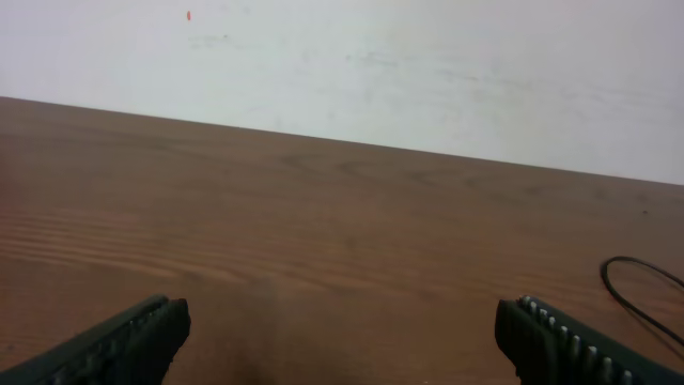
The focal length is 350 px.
1. Find the depth of pixel 33,288.
(A) 27.6 cm
(B) 75.5 cm
(C) 45.6 cm
(D) 124.8 cm
(A)
2. Please tell me whether pixel 191,16 or pixel 666,112 is farther from the camera.
(A) pixel 191,16
(B) pixel 666,112
(B)
3. Determine the distance from pixel 33,288 to pixel 108,344.
(A) 29.1 cm
(B) 46.5 cm
(A)
4. I need to know which is nearer the camera, pixel 288,148 or pixel 364,281.
(A) pixel 364,281
(B) pixel 288,148
(A)
5. At what distance from the camera does pixel 108,344 appear?
(A) 3.4 cm
(B) 7.0 cm
(B)
6. how far is pixel 389,138 from pixel 288,148 in real life
(A) 30.0 cm
(B) 10.8 cm
(C) 18.0 cm
(C)
7. What distance separates pixel 389,138 from the camera?
(A) 61.3 cm
(B) 10.9 cm
(C) 19.4 cm
(D) 34.5 cm
(A)
8. What's the as-the-crow-flies distance from pixel 666,112 to pixel 364,281?
(A) 65.2 cm
(B) 101.5 cm
(A)
